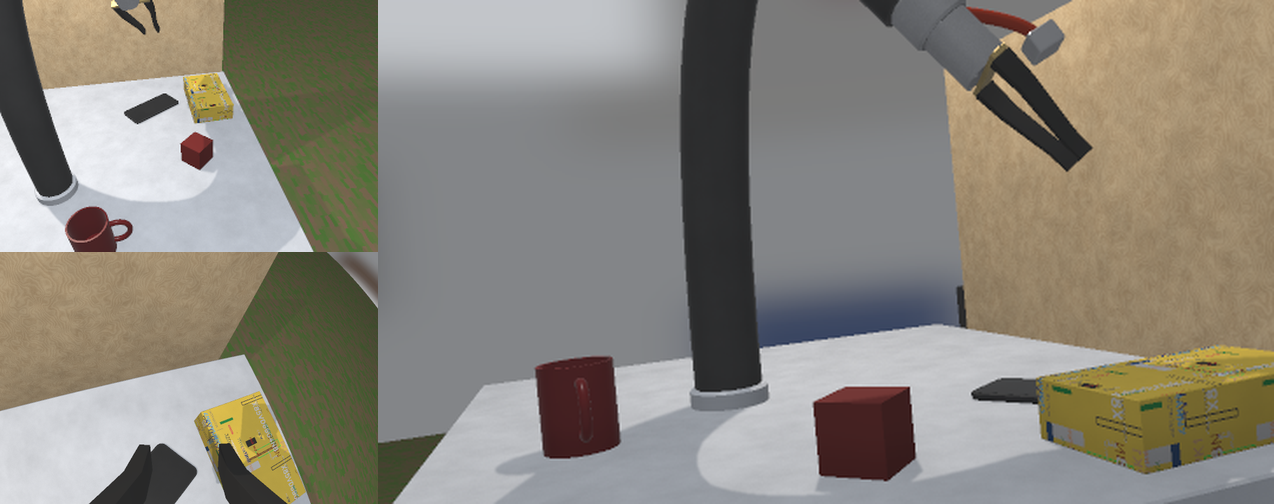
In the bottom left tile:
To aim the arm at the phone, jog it 0.025 m left and 0.138 m down.
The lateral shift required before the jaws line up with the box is 0.102 m right.
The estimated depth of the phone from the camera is 0.296 m.
